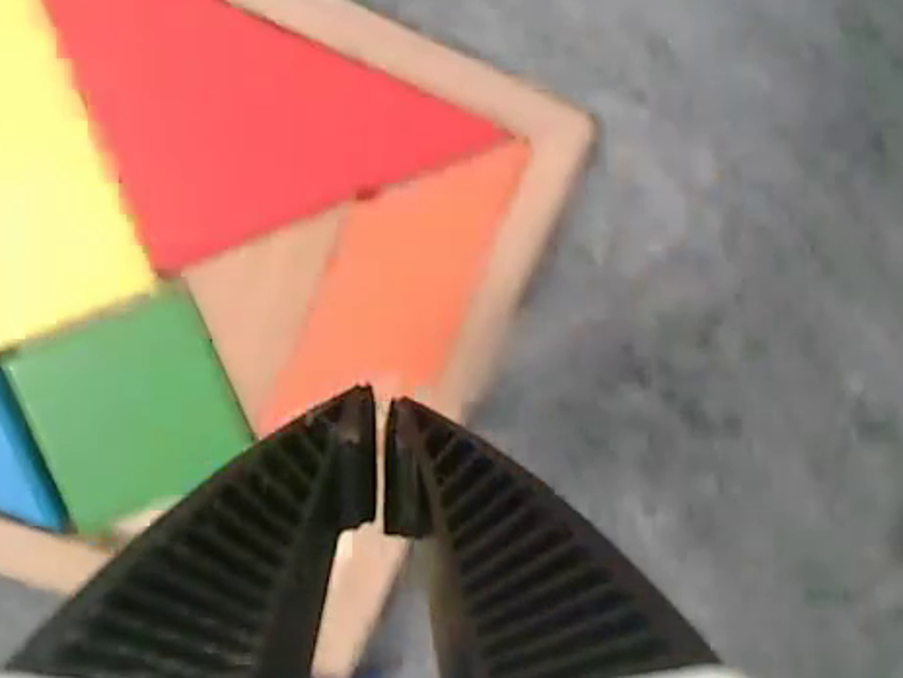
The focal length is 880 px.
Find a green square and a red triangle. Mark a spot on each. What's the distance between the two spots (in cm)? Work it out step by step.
Green square: pixel (129, 404), depth ≈ 15.9 cm
Red triangle: pixel (238, 129), depth ≈ 15.7 cm
Difference across the image ≈ 5.3 cm
Depth difference = 15.9 - 15.7 = 0.2 cm
Total distance = sqrt(difference across the image^2 + depth difference^2) = sqrt(5.3^2 + 0.2^2) = 5.3 cm
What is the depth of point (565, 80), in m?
0.175
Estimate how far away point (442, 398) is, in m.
0.167
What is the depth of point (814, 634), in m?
0.189
